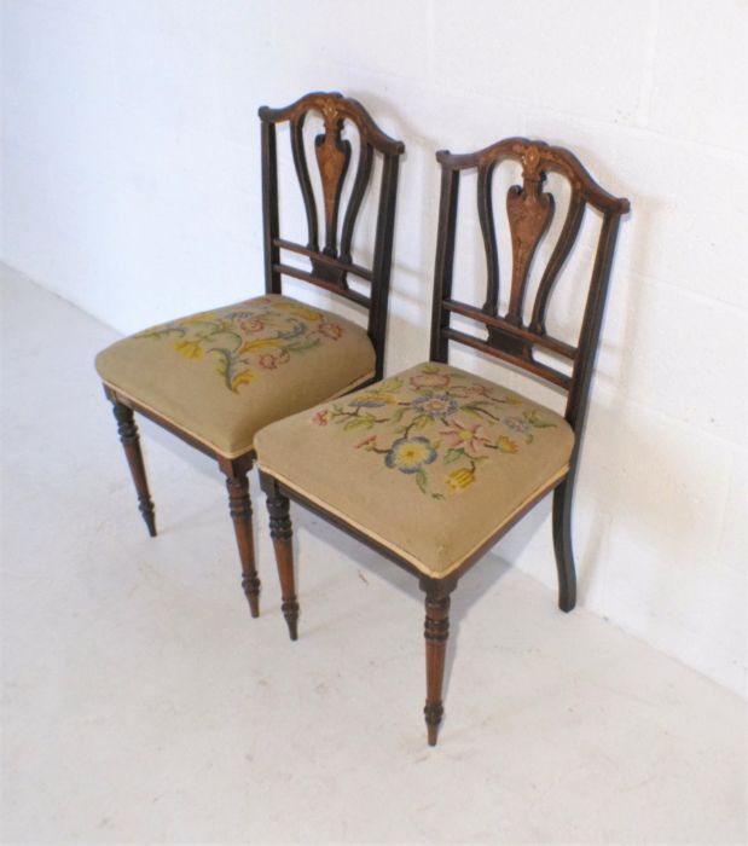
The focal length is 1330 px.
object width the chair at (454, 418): 1.3 feet
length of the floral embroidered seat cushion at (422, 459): 1.7 feet
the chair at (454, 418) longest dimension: 3.1 feet
